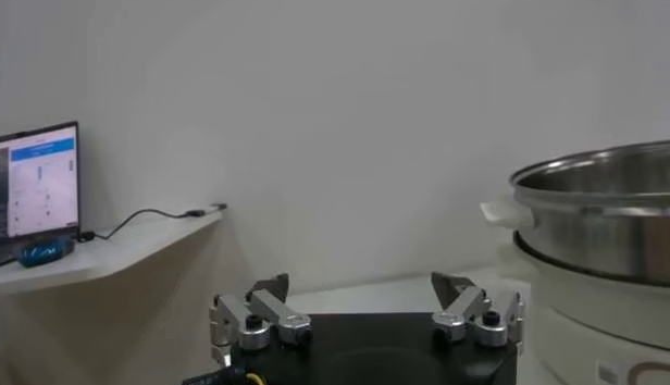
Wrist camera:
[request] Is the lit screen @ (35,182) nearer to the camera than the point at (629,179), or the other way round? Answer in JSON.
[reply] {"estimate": "point at (629,179)"}
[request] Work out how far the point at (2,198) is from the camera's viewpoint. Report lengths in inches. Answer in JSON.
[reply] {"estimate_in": 29.7}
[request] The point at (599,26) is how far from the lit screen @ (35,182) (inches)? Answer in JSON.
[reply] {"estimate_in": 44.7}
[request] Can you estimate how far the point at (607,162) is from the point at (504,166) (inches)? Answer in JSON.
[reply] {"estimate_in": 8.6}
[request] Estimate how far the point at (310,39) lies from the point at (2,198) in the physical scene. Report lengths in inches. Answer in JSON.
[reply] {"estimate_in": 28.3}
